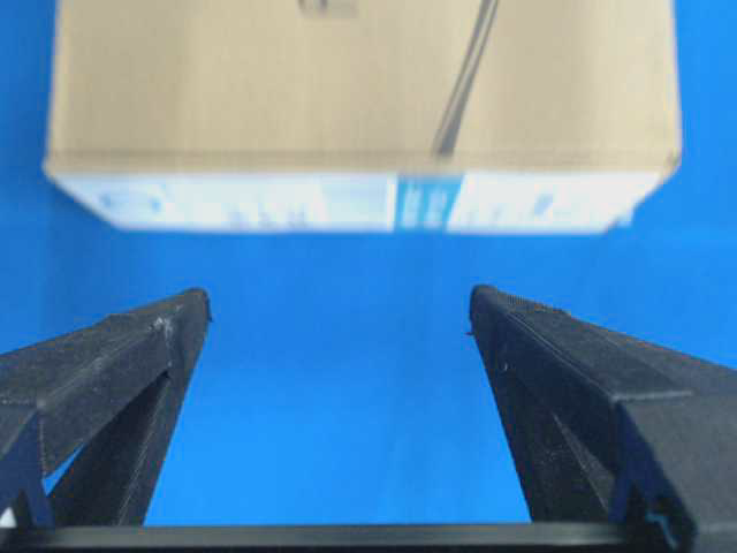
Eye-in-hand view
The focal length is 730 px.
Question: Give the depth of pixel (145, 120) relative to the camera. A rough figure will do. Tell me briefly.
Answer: Looking through the camera, pixel (145, 120) is about 0.24m away.

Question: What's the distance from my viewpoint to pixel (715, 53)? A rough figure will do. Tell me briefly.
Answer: The depth of pixel (715, 53) is 0.32m.

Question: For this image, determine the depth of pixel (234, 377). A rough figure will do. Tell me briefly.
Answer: Along the camera's viewing axis, pixel (234, 377) is 0.30m out.

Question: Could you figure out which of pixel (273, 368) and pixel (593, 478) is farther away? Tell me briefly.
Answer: Ranking pixel (273, 368) and pixel (593, 478) by depth, the farther comes out as pixel (273, 368).

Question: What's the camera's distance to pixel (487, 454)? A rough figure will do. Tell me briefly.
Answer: The distance from the camera to pixel (487, 454) is 0.29m.

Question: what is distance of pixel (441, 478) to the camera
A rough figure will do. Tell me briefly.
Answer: Pixel (441, 478) is at a depth of 0.29m.

